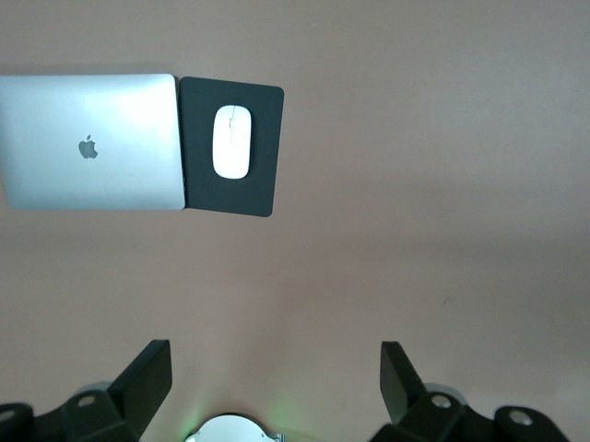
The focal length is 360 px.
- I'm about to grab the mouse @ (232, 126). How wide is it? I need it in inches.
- 2.4 inches
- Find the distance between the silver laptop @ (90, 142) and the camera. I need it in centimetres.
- 57.1 centimetres
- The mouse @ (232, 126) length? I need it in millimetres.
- 113 millimetres
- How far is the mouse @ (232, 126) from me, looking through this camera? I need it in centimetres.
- 55.6 centimetres
